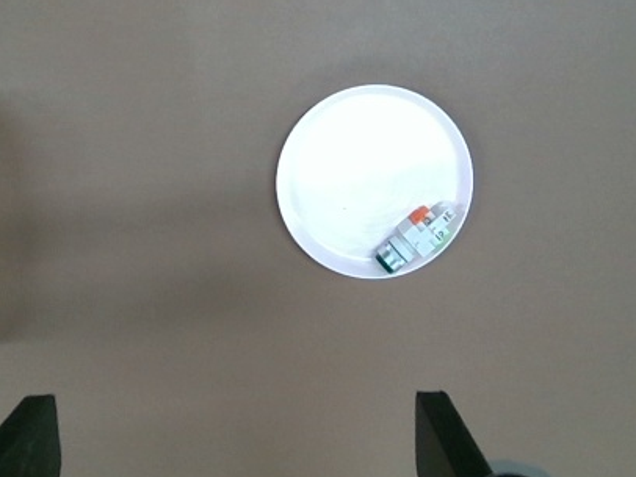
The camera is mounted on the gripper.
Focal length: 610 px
[request] Exceeds 30 centimetres in width: the white plate at x=373, y=154? (yes/no)
[reply] No
[request] Let me know the depth of the white plate at x=373, y=154. Give it in cm. Answer in a sentence.
[reply] I'd say 57.9 centimetres.
